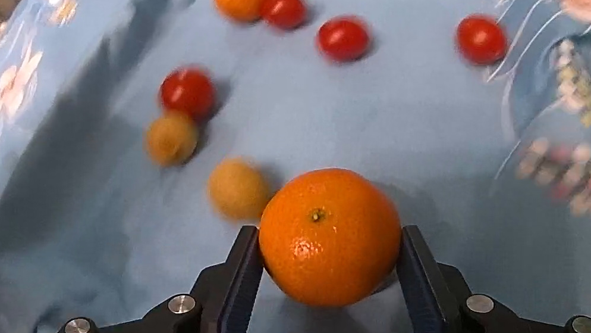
Prompt: How far do you reckon the brighter orange round mandarin at column 330, row 232 is from the yellow-green fruit at column 172, row 136? Measure in millimetres.
Response: 104

Prompt: I'd like to know the width of the brighter orange round mandarin at column 330, row 232. Measure in millimetres.
Response: 40

Prompt: depth from camera for the yellow-green fruit at column 172, row 136
Measure in millimetres.
Response: 163

